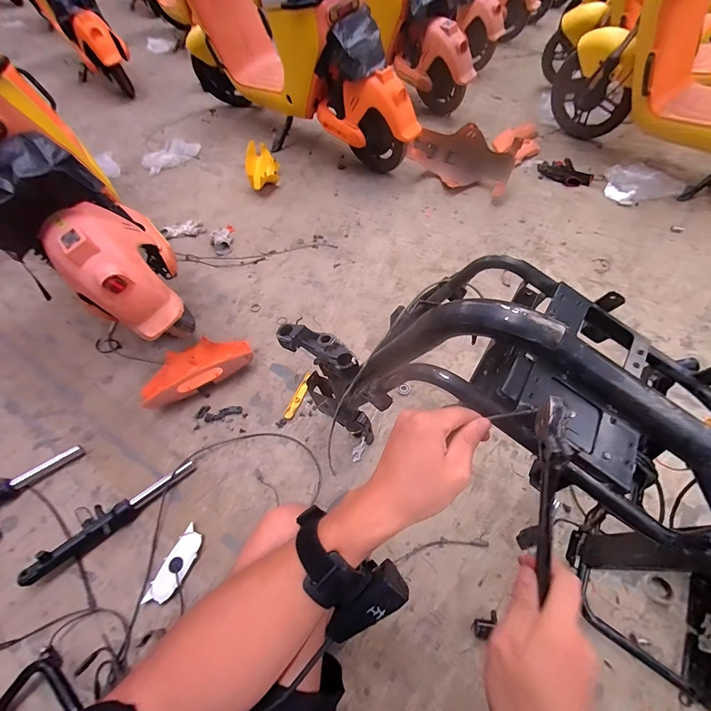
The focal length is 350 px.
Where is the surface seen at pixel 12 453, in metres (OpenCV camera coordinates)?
(-0.883, 0.253, 0.897)

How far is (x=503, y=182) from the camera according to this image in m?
1.391

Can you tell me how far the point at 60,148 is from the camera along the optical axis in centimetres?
77.5

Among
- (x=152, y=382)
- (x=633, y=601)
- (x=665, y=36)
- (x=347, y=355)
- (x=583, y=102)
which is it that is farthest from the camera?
(x=583, y=102)

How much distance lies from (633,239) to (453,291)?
47.43 inches

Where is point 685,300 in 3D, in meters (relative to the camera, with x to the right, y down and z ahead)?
(1.039, -0.173, 1.098)

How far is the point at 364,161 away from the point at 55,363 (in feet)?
4.981

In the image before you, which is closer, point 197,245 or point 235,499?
point 235,499

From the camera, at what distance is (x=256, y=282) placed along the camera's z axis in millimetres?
1232

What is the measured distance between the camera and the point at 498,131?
178.7 centimetres

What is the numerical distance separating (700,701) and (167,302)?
1.269m

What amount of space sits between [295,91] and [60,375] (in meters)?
1.532

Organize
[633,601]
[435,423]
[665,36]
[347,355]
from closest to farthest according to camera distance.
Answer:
1. [435,423]
2. [347,355]
3. [633,601]
4. [665,36]

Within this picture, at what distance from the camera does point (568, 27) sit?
183.6cm

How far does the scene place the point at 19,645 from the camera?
2.152 ft

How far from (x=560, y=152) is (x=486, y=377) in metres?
1.776

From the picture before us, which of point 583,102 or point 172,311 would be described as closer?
point 172,311

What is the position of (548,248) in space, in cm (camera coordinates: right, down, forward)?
(70.2, -39.0, 127.0)

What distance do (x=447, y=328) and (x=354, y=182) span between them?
1.465 metres

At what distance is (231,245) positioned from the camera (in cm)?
135.7

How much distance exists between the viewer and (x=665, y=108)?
51.92 inches

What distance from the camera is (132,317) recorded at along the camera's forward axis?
848 millimetres

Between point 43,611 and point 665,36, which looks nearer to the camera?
point 43,611
